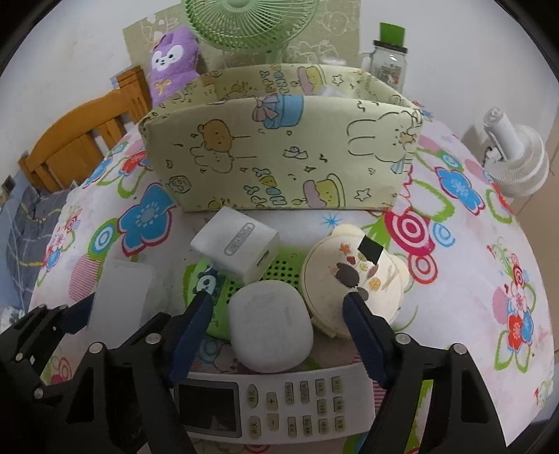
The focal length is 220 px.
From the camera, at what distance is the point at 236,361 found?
0.12 metres

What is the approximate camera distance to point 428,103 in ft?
1.39

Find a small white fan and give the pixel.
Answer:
(517, 160)

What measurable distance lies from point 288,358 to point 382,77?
47.3cm

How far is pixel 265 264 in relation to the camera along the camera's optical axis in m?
0.14

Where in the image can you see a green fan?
(244,21)

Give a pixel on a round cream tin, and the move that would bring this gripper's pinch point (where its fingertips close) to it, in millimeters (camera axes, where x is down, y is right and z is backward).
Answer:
[352,282], offset (-9, 46, 0)

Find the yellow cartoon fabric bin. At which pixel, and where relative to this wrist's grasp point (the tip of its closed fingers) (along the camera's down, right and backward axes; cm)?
(279, 153), offset (-9.1, 0.0, 0.0)

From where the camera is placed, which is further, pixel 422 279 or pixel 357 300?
pixel 422 279

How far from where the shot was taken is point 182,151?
0.13 metres

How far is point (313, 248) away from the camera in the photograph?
0.471ft

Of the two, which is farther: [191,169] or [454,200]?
[454,200]

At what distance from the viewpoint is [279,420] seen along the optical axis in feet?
0.27

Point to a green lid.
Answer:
[392,34]

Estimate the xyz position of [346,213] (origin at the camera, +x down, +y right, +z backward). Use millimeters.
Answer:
(-22, 59, -178)

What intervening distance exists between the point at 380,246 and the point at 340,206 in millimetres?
47

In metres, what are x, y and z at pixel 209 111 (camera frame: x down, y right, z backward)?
(-0.073, -0.040, -0.104)

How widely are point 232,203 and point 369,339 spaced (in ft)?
0.47

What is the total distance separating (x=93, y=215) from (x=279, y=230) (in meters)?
0.26

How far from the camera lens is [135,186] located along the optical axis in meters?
0.23

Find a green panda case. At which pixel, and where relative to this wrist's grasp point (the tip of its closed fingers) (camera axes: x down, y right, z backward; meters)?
(269, 265), offset (-0.019, -0.007, -0.017)

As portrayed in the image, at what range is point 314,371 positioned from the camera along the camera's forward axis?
0.10m

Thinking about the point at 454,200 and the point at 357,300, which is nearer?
the point at 357,300
